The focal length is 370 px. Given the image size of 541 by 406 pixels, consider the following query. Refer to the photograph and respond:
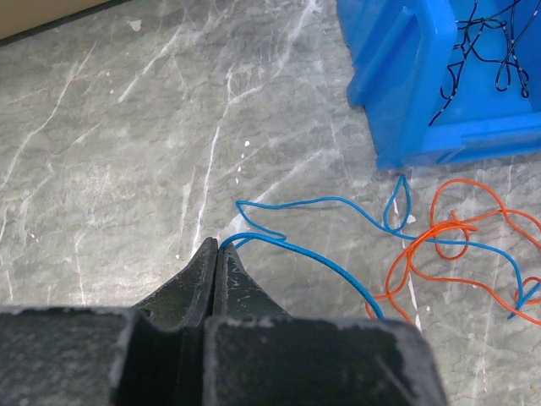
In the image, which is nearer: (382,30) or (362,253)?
(382,30)

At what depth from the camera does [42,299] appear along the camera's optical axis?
0.226 meters

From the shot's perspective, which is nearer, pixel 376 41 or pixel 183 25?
pixel 376 41

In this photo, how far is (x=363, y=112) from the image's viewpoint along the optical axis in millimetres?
284

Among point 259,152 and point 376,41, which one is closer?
point 376,41

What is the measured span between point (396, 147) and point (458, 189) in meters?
0.086

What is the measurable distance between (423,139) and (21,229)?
0.867 ft

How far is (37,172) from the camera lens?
24.6 centimetres

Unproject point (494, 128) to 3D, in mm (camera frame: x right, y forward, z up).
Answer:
(132, 228, 44)

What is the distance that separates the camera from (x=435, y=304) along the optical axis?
25.4 cm

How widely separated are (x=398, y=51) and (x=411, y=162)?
0.070 metres

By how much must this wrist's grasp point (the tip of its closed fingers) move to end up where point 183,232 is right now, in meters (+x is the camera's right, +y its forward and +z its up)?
(-0.040, 0.100, -0.002)

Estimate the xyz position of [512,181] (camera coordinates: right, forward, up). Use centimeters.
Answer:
(17.6, 28.3, 1.6)

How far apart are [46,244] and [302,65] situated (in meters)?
0.230

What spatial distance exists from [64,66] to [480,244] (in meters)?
0.332

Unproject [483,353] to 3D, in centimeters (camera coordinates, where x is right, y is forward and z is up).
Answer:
(13.7, 24.9, -9.8)

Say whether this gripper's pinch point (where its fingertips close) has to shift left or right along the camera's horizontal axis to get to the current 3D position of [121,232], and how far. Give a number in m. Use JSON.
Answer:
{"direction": "left", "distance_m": 0.083}

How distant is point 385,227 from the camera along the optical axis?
0.263 meters

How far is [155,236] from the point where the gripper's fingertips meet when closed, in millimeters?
113

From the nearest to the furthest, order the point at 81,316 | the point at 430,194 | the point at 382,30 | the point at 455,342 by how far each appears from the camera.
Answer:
1. the point at 81,316
2. the point at 382,30
3. the point at 455,342
4. the point at 430,194

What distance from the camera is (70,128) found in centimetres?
25.7

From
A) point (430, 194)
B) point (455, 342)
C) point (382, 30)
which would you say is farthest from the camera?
point (430, 194)

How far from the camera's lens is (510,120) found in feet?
0.755

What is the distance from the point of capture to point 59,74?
0.267 m

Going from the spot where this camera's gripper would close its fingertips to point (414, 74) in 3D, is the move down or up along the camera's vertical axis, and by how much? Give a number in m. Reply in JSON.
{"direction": "up", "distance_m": 0.083}

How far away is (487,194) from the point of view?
27.8 cm

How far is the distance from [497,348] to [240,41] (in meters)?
0.285
